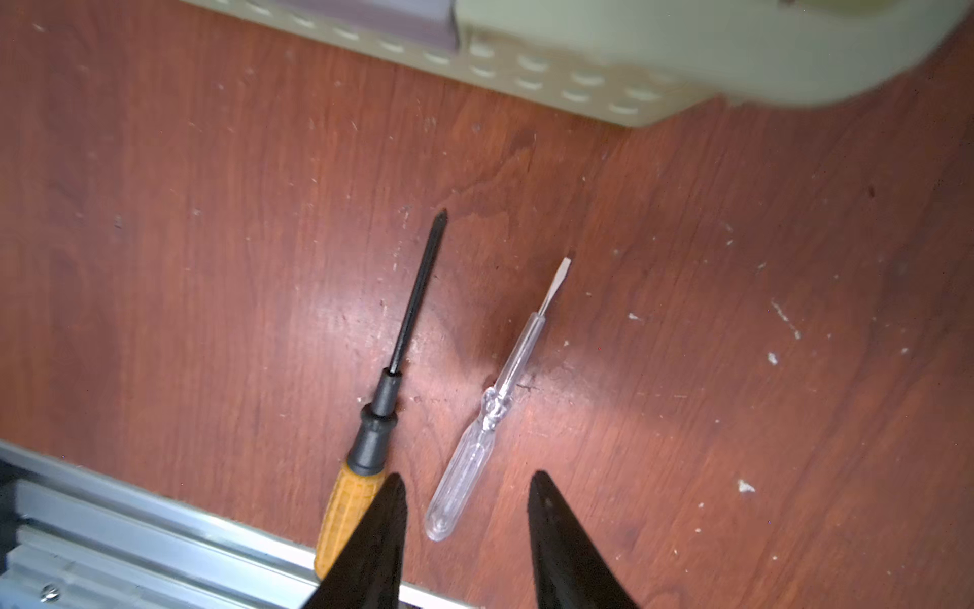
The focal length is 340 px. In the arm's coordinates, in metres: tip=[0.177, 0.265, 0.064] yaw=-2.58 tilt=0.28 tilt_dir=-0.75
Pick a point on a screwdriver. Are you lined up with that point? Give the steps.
Screwdriver: at (475, 447)
Going straight down, the gripper lands at: (484, 404)
Gap right in the image ~ -0.004 m
Gap up in the image ~ -0.019 m
Image right, in the arm's axes = (cos(yaw), sin(yaw)) = (cos(-2.58), sin(-2.58)) = (-0.846, -0.533)
Image up, in the arm's axes = (-sin(yaw), cos(yaw)) = (0.533, -0.846)
Move = gap right * image right + gap up * image up = -0.004 * (-0.846, -0.533) + (-0.019) * (0.533, -0.846) = (-0.007, 0.018) m
Goal = tip + move = (0.177, 0.265) + (-0.007, 0.018) = (0.170, 0.283) m
Distance to move = sqrt((-0.007)**2 + 0.018**2) = 0.019 m
Lined up (within 0.02 m)? 0.019 < 0.02, so yes
